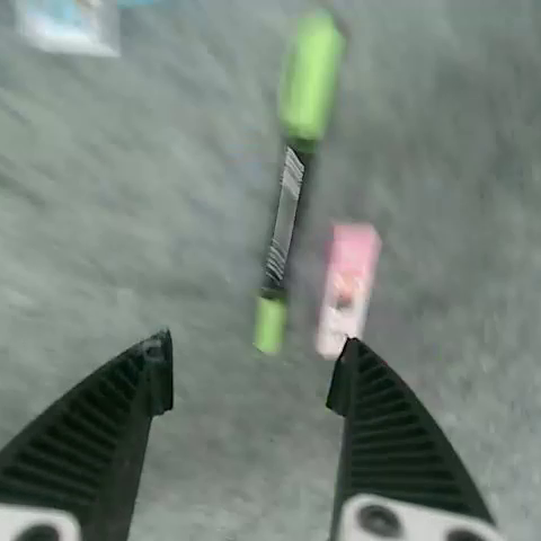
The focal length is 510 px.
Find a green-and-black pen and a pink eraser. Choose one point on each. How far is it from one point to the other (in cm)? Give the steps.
Green-and-black pen: pixel (284, 214), depth ≈ 21.9 cm
Pink eraser: pixel (345, 286), depth ≈ 21.5 cm
Offset across the image ≈ 4.0 cm
Depth offset = 21.9 − 21.5 = 0.4 cm
Distance = √(offset across the image² + depth offset²) = √(4.0² + 0.4²) = 4.0 cm
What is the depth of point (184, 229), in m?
0.220
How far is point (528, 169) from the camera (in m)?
0.217
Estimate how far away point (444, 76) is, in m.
0.203
